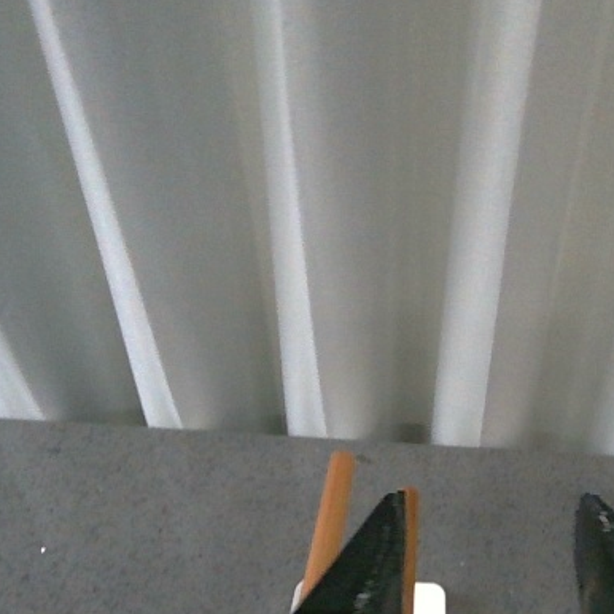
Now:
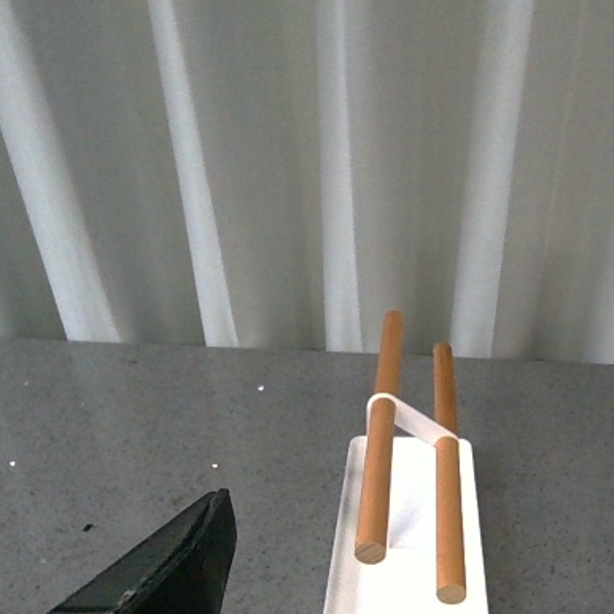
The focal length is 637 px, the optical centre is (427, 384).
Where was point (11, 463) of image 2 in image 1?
out of view
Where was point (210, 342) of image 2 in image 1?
[151, 422]
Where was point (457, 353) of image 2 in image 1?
[439, 445]
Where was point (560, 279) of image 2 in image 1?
[564, 359]
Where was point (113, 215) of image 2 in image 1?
[27, 280]
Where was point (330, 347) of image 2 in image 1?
[291, 431]
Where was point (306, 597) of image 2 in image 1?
out of view
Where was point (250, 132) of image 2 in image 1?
[182, 190]
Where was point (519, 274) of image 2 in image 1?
[514, 357]
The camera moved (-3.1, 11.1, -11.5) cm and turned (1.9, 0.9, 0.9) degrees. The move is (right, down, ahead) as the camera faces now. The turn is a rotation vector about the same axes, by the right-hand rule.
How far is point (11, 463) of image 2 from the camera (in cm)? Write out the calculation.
In image 1: out of view, so can't triangulate
Depth by eye ~ 53.5 cm
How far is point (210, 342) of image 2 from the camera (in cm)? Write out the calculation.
In image 1: (151, 422)
Lens distortion: small
With the camera's turn undone = (151, 422) rotated by (-1.9, -0.9, -0.9) degrees = (139, 448)
Parallax in y = 448 - 342 = 106 px
Pixels from centre = 448 - 384 = 64 px
Depth = (focal length * move down - pixels from centre * move ahead) / parallax = (637 * 11.1 - 64 * (-11.5)) / 106 = (7070.7 - (-736)) / 106 = 7806.7 / 106 = 73.6 cm
